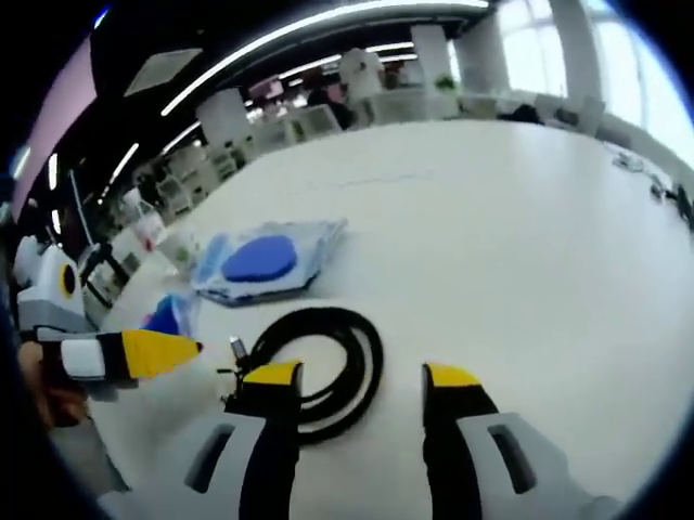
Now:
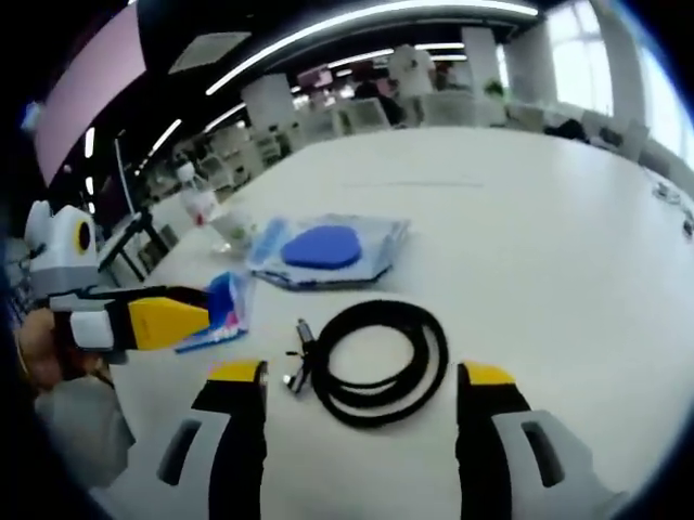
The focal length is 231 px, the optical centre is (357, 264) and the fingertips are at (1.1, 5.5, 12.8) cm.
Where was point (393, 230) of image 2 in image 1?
[327, 232]
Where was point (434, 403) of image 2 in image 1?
[374, 410]
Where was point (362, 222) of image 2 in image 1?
[298, 228]
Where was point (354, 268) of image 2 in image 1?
[288, 276]
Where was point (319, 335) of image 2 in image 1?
[251, 349]
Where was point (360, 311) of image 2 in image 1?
[291, 321]
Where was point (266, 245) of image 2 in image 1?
[209, 263]
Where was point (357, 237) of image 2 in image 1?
[292, 245]
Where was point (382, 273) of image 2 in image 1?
[312, 279]
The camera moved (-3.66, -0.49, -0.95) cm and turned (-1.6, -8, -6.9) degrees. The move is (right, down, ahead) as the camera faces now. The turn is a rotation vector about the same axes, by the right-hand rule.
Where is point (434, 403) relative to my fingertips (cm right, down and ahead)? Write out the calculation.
Same point in image 1: (374, 410)
Lens distortion: too large to triangulate
Depth by eye ≈ 13.4 cm
Right of the camera ≈ 5.4 cm
Down from the camera ≈ 9.8 cm
From the fingertips = (right, down, depth) − fingertips = (5.4, 9.8, 13.4) − (1.1, 5.5, 12.8) = (4.3, 4.3, 0.6) cm
If I closed now, would that point be between the fingertips? no
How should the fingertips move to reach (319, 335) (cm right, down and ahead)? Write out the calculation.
Same point in image 1: (251, 349)
Lens distortion: too large to triangulate
Depth by eye ≈ 18.7 cm
Right of the camera ≈ -3.2 cm
Down from the camera ≈ 6.0 cm
From the fingertips = (right, down, depth) − fingertips = (-3.2, 6.0, 18.7) − (1.1, 5.5, 12.8) = (-4.3, 0.5, 5.9) cm
If I closed now, would that point be between the fingertips? no
